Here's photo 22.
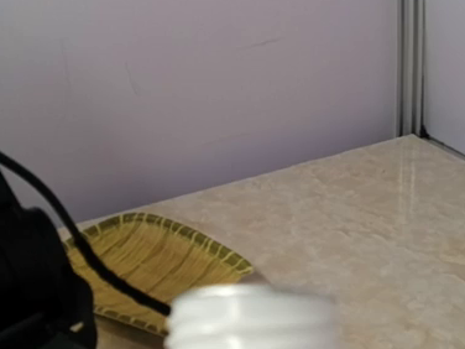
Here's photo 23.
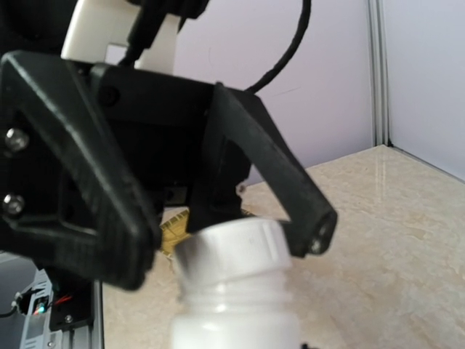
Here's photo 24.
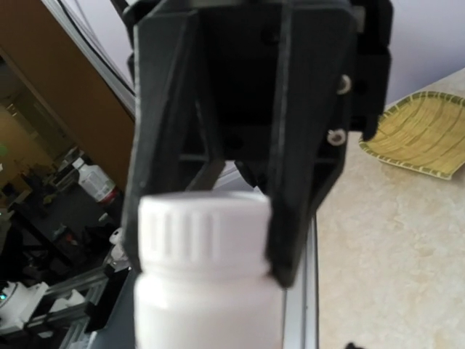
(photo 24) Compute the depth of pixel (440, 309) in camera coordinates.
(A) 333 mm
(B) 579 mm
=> (A)
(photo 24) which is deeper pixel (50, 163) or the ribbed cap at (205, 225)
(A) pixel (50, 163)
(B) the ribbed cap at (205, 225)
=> (A)
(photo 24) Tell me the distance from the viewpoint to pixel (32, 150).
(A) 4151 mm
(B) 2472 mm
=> (A)
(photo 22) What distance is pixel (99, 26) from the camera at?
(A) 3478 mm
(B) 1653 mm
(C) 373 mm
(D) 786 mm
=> (D)
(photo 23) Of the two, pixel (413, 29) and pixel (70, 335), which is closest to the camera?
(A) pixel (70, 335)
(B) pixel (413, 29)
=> (A)
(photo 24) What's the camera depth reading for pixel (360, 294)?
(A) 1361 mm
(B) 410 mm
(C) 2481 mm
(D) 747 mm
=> (B)
